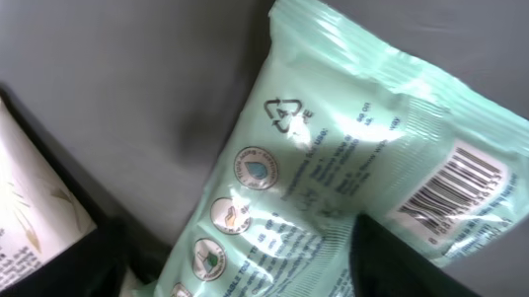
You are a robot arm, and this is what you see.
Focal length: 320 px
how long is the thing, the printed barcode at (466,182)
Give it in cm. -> I make the printed barcode at (466,182) about 3.1 cm.
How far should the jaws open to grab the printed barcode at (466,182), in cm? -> Around 1.6 cm, I'd say.
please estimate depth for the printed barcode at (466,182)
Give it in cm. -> Maybe 9.2 cm.
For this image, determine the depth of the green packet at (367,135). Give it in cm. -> The green packet at (367,135) sits about 9.4 cm away.
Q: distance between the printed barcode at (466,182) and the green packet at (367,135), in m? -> Straight line: 0.031 m.
